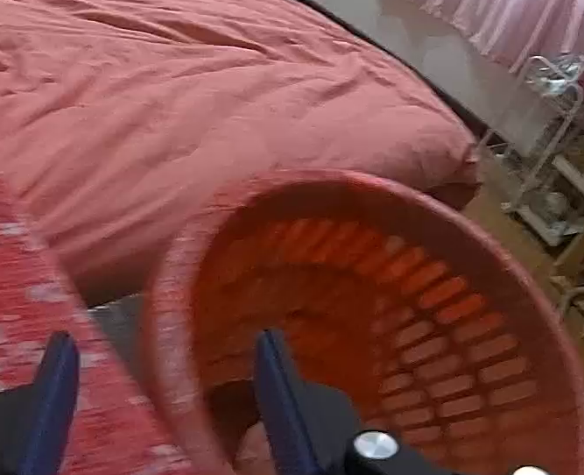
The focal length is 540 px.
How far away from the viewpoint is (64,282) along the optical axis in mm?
203

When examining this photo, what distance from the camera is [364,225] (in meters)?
0.365

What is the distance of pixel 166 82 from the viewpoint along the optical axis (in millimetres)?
794

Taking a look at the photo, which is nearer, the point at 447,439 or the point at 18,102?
the point at 447,439

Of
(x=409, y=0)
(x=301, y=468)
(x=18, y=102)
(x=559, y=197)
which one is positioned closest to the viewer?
(x=301, y=468)

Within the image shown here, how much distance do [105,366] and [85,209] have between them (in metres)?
0.428

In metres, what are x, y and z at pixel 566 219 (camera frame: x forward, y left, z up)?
(1.856, -1.050, 0.057)

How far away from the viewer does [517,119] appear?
2166 mm

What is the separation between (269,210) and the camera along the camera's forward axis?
31.9cm

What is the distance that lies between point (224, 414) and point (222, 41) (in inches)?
31.68

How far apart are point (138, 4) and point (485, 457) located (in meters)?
1.055

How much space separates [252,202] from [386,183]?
101mm

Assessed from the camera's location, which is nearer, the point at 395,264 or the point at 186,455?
the point at 186,455

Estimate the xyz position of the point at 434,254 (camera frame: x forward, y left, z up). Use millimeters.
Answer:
(370, -101, -12)

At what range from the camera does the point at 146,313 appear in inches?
8.94

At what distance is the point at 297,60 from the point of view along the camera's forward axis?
3.506 ft

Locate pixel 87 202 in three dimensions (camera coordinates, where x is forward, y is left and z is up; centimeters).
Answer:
(58.0, 23.1, 3.9)

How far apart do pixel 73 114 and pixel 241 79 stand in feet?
1.073

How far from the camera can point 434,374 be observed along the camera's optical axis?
0.395 m

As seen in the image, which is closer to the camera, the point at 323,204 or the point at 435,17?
the point at 323,204

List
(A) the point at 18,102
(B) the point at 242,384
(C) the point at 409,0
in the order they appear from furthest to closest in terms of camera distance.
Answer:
(C) the point at 409,0, (A) the point at 18,102, (B) the point at 242,384

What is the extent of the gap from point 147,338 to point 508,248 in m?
1.770

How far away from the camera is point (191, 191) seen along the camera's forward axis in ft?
2.166
